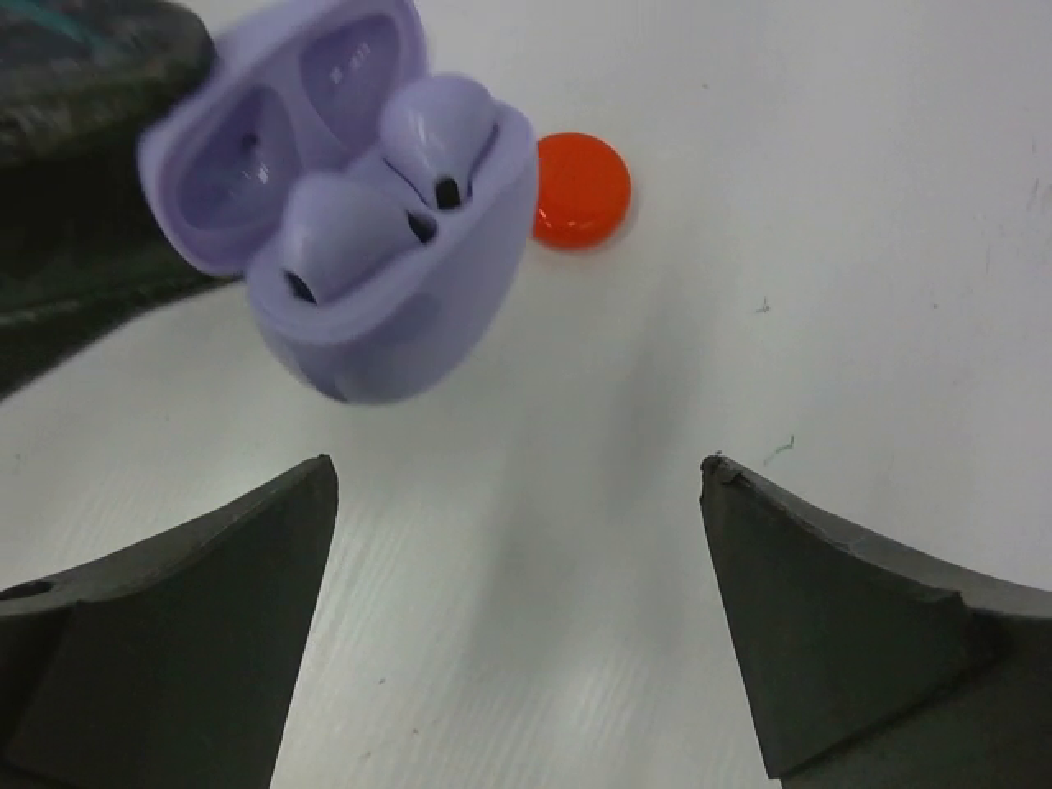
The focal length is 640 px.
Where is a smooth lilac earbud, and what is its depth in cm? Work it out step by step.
Pixel: (439, 122)
Endpoints: (381, 115), (482, 155)
Size in pixels = √((482 − 381)² + (155 − 115)²) = 109 px
Physical size ≈ 1.3 cm
Depth = focal length × physical size ÷ size in pixels = 640 × 1.3 ÷ 109 = 7.6 cm
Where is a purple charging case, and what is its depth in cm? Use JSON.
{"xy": [286, 107], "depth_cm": 7.5}
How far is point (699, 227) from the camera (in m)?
0.269
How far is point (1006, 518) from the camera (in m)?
0.242
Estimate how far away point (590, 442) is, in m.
0.247
